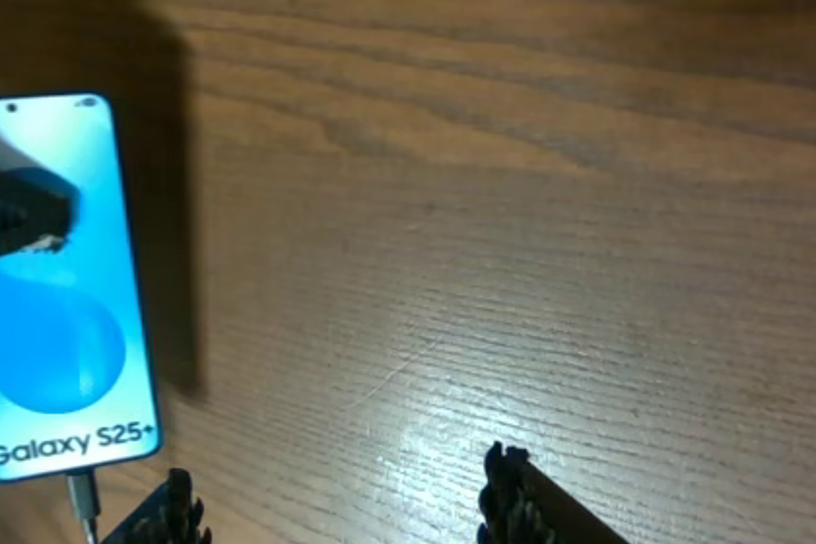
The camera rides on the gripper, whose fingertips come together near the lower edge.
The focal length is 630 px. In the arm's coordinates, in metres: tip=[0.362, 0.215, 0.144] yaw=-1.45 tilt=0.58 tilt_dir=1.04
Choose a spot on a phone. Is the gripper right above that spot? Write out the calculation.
Phone: pixel (45, 306)
Where the gripper would land: (514, 358)
Error right in the image ≈ -0.172 m
Error up in the image ≈ 0.016 m
Image right, in the arm's axes = (cos(yaw), sin(yaw)) = (cos(-1.45), sin(-1.45)) = (0.121, -0.993)
Image up, in the arm's axes = (-sin(yaw), cos(yaw)) = (0.993, 0.121)
Move = error right · image right + error up · image up = -0.172 · (0.121, -0.993) + 0.016 · (0.993, 0.121) = (-0.005, 0.173) m
Target = tip + move = (0.362, 0.215) + (-0.005, 0.173) = (0.357, 0.388) m
Distance to move = √((-0.005)² + 0.173²) = 0.173 m
Lined up (within 0.02 m)? 0.173 ≥ 0.02, so no
